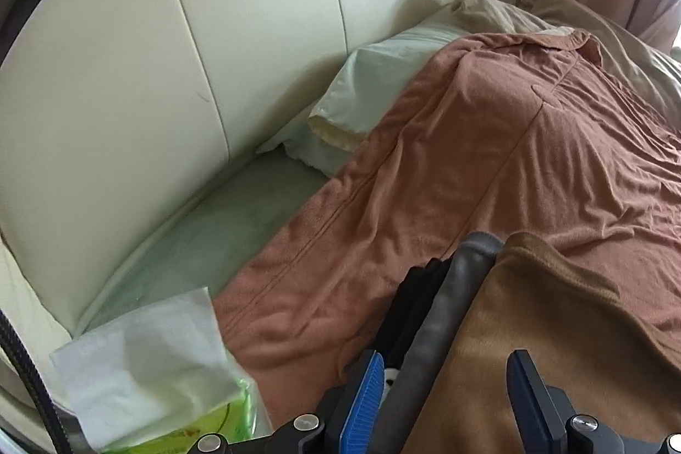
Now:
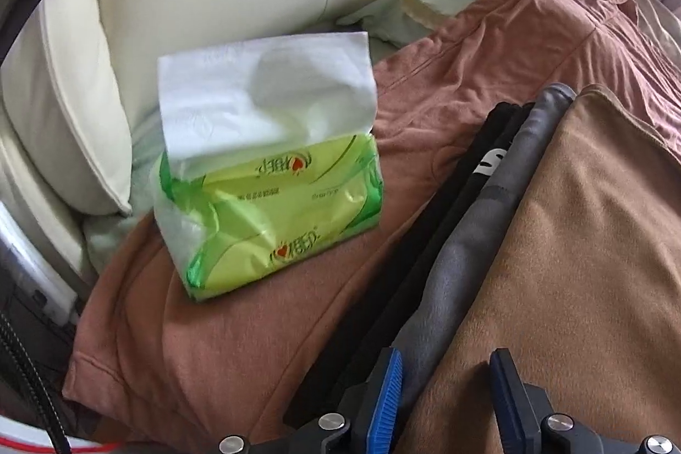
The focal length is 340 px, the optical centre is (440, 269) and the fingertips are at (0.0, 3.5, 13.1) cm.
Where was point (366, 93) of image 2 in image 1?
[221, 370]
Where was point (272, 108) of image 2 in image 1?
[152, 383]
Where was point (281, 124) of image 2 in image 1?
[163, 399]
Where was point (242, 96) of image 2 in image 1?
[124, 375]
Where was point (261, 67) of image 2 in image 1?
[128, 345]
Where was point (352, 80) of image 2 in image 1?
[204, 357]
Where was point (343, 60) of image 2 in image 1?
[191, 332]
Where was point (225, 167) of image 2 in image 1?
[136, 443]
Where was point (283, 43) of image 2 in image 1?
[137, 317]
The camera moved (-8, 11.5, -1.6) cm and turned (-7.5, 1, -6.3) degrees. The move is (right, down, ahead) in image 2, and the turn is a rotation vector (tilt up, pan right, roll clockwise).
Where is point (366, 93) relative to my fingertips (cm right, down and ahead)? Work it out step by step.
Same point in image 1: (221, 370)
Lens distortion: too large to triangulate
Depth by eye ≈ 16.5 cm
Right of the camera ≈ -4.1 cm
Down from the camera ≈ -9.6 cm
Offset = (right, down, depth) − fingertips = (-4.1, -9.6, 16.5) − (0.0, 3.5, 13.1) = (-4.1, -13.1, 3.4) cm
Between the fingers? no
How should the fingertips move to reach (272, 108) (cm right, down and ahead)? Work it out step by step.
Same point in image 1: (152, 383)
Lens distortion: too large to triangulate
Depth by eye ≈ 14.7 cm
Right of the camera ≈ -8.8 cm
Down from the camera ≈ -8.4 cm
Offset = (right, down, depth) − fingertips = (-8.8, -8.4, 14.7) − (0.0, 3.5, 13.1) = (-8.8, -11.9, 1.6) cm
Between the fingers? no
